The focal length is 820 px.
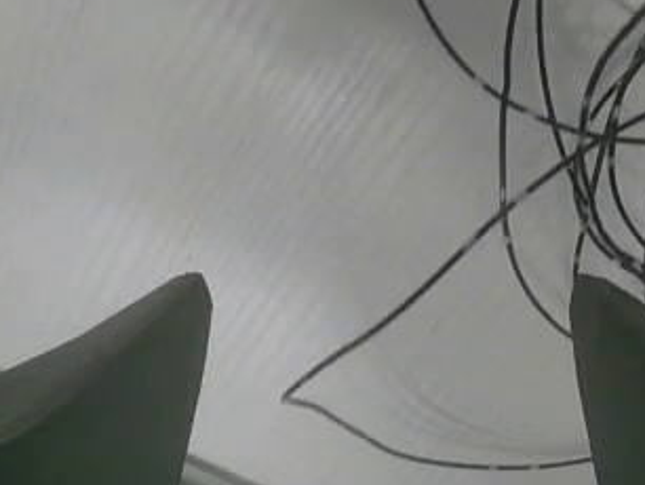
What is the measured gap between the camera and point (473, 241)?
0.227 meters

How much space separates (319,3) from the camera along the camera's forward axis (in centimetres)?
19.7

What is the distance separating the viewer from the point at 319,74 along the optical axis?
207 mm

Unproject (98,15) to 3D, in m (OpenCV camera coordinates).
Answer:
(-0.055, -0.056, 0.206)

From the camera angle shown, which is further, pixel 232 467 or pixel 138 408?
pixel 232 467

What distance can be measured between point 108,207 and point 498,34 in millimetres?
117

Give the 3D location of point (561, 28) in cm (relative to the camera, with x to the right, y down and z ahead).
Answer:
(5.8, -5.2, 19.3)

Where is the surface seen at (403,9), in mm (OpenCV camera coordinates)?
(20, -57, 196)

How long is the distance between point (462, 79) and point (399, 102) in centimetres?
1.7

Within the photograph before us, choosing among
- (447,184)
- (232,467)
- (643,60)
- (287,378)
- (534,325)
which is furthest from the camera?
(232,467)

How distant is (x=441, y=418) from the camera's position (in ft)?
0.857

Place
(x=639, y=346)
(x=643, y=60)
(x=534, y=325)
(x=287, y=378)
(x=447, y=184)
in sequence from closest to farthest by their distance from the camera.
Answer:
(x=639, y=346), (x=643, y=60), (x=447, y=184), (x=534, y=325), (x=287, y=378)

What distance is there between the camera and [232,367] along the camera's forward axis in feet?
0.852

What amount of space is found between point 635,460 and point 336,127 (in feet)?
0.412

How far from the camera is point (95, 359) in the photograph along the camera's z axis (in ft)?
0.356

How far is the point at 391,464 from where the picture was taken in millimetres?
274

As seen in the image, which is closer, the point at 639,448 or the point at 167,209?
the point at 639,448

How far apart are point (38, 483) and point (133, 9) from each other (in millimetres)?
144

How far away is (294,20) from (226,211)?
0.191 feet

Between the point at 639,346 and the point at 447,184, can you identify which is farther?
the point at 447,184

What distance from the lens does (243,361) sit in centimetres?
25.8

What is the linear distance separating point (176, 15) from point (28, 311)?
4.20 inches

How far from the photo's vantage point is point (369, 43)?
20.1cm
